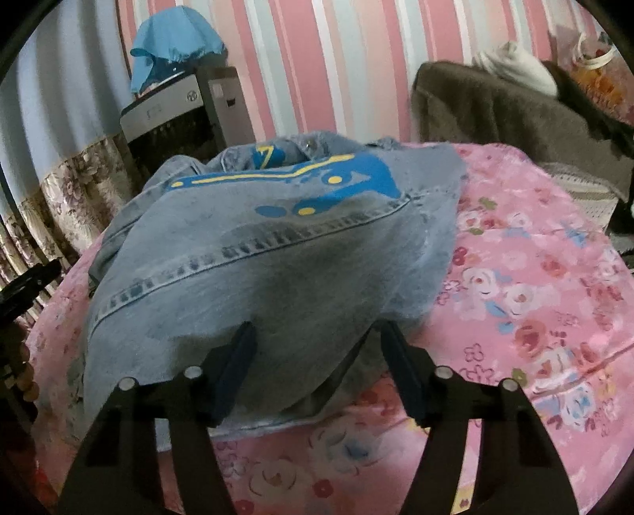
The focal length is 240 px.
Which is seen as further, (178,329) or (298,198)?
(298,198)

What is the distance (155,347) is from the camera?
0.314 ft

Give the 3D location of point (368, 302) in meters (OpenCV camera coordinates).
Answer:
(0.029, 0.024, 0.136)

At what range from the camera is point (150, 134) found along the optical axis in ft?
1.845

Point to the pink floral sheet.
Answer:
(535, 297)

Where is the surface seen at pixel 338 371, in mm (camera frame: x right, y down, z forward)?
(12, 62, 126)

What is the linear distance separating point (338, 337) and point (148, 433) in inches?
3.94

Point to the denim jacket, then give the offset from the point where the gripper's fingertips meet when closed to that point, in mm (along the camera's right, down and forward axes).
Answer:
[277,258], offset (-23, -38, 7)

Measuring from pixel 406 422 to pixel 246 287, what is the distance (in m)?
0.115

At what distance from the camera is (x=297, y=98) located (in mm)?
760

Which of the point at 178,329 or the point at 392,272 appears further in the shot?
the point at 392,272

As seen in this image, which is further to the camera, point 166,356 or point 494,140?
point 494,140

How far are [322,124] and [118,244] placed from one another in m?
0.864

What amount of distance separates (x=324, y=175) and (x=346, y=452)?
0.204 metres

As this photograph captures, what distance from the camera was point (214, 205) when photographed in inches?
5.82

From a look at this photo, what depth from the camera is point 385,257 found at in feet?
0.514

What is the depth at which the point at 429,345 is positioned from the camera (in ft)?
0.442

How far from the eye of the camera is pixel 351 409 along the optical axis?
0.118 metres

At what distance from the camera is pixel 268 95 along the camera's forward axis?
29.84 inches
